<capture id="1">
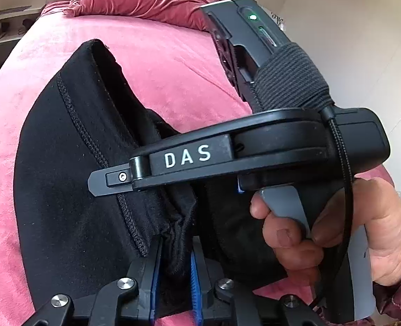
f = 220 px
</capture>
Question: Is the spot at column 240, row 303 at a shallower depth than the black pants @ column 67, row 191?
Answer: yes

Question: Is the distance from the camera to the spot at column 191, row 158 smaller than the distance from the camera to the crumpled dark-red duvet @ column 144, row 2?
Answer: yes

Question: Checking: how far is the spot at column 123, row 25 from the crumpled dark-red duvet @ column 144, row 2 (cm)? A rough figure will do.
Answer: ~27 centimeters

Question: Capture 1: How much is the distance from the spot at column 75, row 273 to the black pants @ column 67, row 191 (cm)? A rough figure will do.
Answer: ~6 centimeters

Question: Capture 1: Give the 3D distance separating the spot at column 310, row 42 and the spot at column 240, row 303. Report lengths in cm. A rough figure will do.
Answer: ~245 centimeters

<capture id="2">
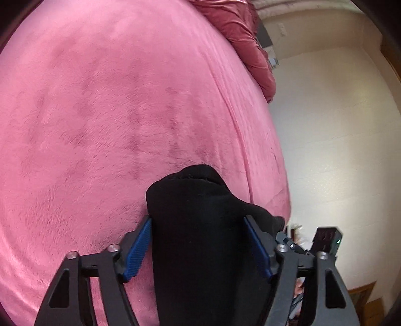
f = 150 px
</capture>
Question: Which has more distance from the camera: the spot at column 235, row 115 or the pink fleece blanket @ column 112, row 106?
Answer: the spot at column 235, row 115

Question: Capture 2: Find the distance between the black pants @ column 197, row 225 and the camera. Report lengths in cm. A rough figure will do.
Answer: ~10 centimeters

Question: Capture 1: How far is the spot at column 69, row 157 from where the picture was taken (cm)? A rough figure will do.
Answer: ~13 centimeters

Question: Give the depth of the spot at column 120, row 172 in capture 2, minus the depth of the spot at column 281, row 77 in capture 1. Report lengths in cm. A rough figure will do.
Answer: 3 centimeters

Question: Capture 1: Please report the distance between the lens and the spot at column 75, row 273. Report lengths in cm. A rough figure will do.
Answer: ~11 centimeters

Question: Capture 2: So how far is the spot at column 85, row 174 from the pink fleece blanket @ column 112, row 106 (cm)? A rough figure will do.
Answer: ~6 centimeters

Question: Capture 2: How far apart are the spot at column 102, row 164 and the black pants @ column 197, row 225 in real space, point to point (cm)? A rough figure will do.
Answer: ~8 centimeters

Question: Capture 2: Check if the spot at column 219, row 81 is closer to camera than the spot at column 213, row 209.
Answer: no

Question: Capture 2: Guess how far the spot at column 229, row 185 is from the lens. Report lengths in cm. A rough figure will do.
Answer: ~24 centimeters

